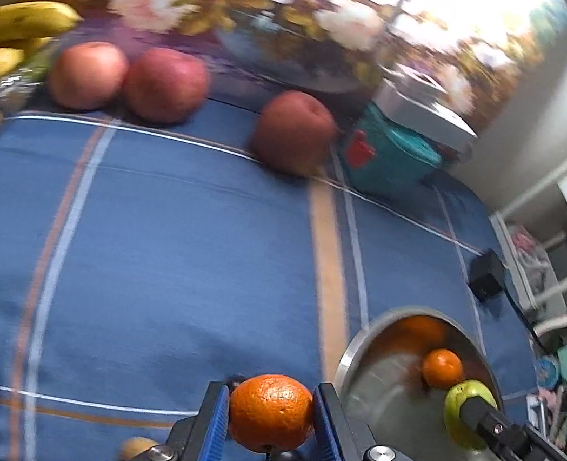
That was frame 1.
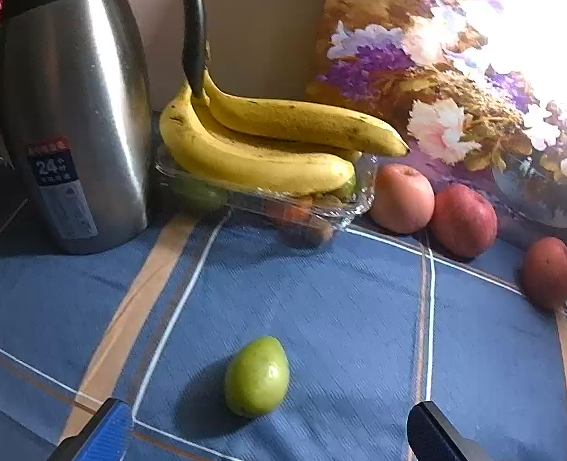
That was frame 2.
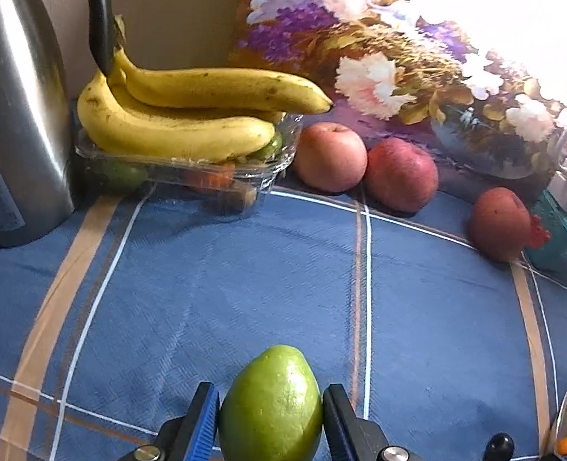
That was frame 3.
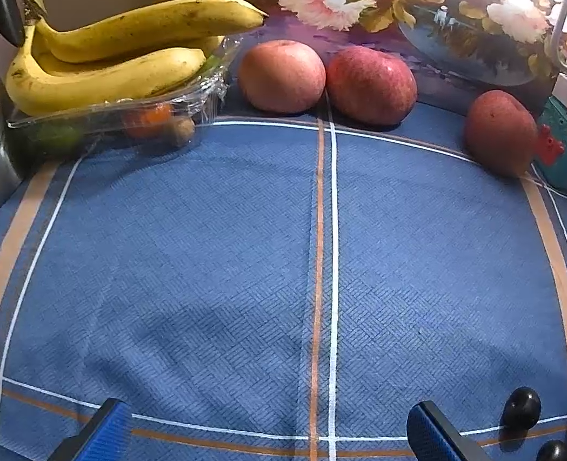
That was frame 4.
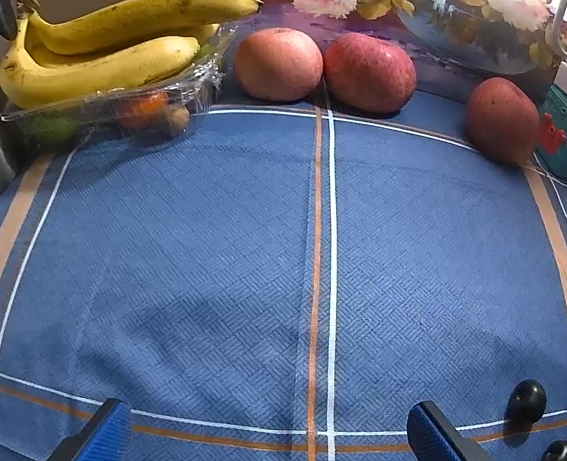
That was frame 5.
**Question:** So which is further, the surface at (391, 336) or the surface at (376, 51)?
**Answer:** surface at (376, 51)

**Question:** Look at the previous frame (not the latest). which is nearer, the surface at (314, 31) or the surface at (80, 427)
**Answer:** surface at (80, 427)

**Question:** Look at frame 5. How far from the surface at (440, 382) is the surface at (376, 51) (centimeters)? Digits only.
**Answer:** 24.2

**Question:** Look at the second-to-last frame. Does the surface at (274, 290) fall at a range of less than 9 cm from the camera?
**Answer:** no

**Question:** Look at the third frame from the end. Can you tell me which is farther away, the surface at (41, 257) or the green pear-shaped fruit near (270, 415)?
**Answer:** surface at (41, 257)

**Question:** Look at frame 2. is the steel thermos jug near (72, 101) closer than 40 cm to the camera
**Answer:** yes

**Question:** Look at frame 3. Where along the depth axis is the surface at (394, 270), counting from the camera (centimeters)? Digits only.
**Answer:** 28.0

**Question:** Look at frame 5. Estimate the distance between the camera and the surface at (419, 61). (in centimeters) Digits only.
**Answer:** 29.3

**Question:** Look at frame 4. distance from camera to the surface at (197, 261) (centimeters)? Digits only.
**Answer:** 19.0

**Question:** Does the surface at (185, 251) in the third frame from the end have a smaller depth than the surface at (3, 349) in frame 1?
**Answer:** no

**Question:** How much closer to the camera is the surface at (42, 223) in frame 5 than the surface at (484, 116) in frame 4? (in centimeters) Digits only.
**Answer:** 5.3

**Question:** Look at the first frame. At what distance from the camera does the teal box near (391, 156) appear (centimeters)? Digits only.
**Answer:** 33.1

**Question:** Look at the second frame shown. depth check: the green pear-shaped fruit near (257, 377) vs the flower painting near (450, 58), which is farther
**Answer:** flower painting

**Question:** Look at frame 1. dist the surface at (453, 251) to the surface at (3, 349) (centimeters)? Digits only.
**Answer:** 48.5

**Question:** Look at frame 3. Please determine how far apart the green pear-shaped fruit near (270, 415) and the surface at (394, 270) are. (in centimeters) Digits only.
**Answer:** 21.5

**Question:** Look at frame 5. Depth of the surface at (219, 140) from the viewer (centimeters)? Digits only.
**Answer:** 23.7

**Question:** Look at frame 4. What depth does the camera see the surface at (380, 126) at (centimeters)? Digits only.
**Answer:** 28.2

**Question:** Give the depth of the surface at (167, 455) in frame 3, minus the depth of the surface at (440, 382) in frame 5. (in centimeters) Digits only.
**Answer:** -8.7

